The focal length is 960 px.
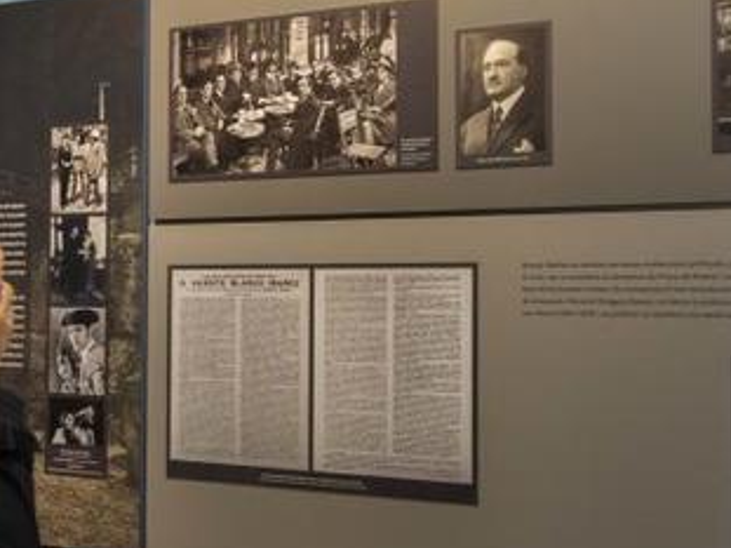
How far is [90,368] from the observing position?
229 cm

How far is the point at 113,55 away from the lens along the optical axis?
228 cm

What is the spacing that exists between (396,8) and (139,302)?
902 millimetres

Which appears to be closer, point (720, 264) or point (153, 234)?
point (720, 264)

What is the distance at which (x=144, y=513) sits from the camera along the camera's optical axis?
2.25 m

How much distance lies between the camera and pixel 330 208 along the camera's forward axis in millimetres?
2103

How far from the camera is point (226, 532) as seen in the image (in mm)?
2184

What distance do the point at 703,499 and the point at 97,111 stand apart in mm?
1591

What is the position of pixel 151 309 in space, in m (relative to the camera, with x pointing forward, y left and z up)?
(2.25, 0.52, -0.08)

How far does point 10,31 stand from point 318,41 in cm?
86

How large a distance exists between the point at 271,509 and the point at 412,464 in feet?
1.15

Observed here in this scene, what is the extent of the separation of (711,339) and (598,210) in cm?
32

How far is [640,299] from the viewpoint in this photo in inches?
75.5

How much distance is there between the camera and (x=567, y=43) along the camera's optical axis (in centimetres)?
196

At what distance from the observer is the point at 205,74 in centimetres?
220

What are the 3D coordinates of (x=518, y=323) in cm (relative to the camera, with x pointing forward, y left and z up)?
(199, -30, -10)

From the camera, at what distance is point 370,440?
208 centimetres

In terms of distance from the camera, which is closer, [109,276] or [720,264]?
[720,264]

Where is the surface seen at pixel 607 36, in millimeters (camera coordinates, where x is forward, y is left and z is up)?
(1935, -471, 469)

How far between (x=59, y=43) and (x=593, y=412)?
1.54 meters
